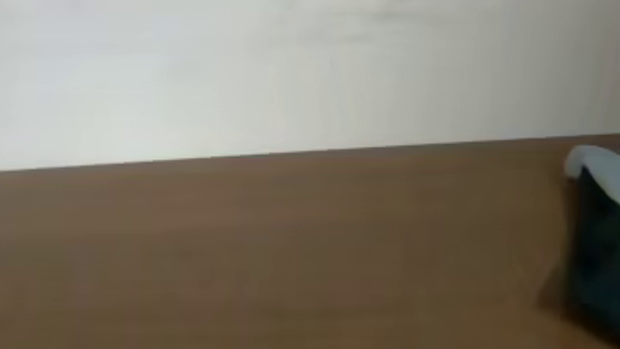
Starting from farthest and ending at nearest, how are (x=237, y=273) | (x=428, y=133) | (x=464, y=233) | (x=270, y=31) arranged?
(x=428, y=133), (x=270, y=31), (x=464, y=233), (x=237, y=273)

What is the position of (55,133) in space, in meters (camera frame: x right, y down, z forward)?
(-0.268, -0.043, 0.606)

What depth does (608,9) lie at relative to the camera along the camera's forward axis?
0.59m

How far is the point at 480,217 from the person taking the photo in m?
0.49

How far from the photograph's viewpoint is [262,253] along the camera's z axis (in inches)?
17.92

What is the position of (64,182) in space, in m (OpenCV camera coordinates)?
(-0.251, 0.008, 0.585)

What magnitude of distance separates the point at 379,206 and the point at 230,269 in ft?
0.49

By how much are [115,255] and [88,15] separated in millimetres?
245

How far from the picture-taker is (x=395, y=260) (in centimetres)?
43.9

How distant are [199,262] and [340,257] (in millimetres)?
108

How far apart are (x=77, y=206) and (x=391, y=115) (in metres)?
0.33

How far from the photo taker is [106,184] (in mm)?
577

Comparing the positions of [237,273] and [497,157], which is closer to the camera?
[237,273]

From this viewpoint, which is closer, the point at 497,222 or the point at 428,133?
the point at 497,222

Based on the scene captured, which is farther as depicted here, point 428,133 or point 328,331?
point 428,133

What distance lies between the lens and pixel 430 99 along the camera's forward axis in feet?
2.02

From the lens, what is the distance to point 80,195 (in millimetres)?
557

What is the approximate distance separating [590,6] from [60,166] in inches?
21.76

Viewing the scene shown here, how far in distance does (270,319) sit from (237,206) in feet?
0.54

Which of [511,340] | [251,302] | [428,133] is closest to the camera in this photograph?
[511,340]

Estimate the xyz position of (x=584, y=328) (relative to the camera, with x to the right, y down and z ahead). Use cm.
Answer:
(16.7, 9.4, 36.6)

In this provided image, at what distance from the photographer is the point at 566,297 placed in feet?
1.30

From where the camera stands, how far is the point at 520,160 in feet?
1.93
